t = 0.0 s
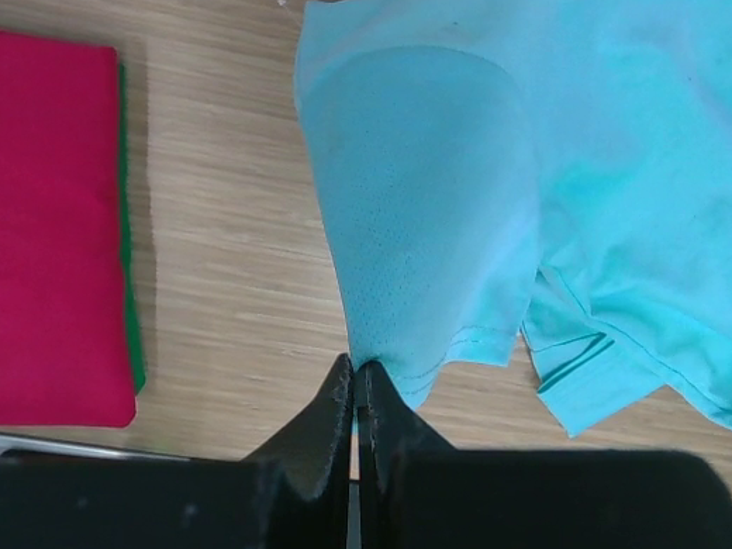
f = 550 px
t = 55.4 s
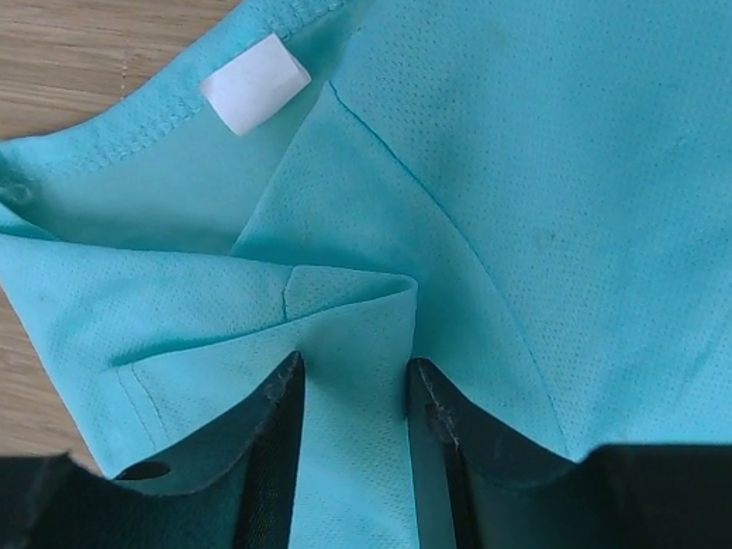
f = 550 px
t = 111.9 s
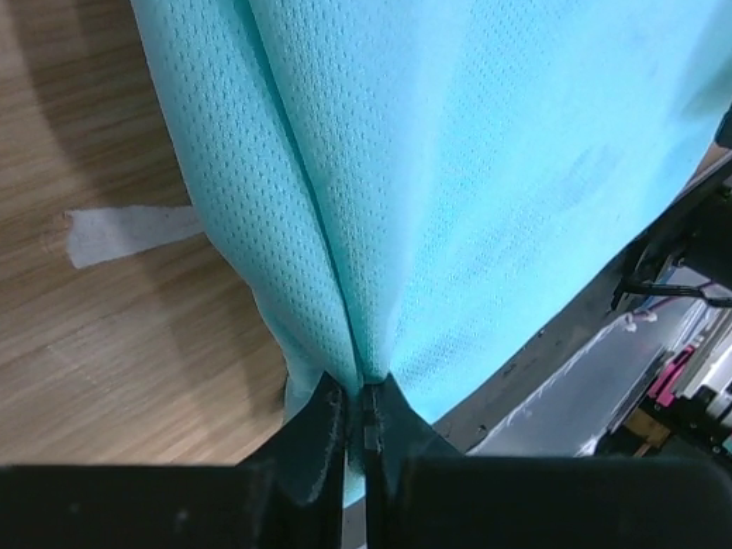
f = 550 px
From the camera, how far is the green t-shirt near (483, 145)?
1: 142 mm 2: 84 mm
1: 142 mm

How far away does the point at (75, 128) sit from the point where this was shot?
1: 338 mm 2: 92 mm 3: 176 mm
2: 92 mm

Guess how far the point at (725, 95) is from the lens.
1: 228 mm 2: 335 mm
1: 228 mm

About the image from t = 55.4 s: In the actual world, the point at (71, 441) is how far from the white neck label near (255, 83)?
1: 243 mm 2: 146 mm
2: 146 mm

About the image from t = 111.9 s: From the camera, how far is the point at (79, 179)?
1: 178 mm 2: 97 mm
2: 97 mm

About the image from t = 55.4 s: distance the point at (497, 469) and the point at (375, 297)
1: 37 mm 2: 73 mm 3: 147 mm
2: 73 mm

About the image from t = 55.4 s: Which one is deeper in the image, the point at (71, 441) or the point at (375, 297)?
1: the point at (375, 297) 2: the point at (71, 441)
2: the point at (71, 441)

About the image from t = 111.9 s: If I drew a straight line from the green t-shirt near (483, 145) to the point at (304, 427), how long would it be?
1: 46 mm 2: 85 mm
2: 85 mm

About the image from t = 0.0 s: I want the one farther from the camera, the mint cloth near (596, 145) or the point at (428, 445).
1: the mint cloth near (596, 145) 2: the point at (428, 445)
1: the mint cloth near (596, 145)

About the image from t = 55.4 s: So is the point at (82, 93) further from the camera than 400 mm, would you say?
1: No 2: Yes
1: No

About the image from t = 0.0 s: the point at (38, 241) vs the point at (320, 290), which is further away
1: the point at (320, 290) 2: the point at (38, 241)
1: the point at (320, 290)

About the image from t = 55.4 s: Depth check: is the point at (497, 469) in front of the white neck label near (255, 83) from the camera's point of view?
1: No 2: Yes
2: Yes

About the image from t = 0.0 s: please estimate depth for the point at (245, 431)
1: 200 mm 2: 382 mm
2: 382 mm

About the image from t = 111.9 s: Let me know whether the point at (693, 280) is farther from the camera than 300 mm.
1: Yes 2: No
1: Yes

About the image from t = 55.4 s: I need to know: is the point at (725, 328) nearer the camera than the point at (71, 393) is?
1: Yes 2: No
1: Yes

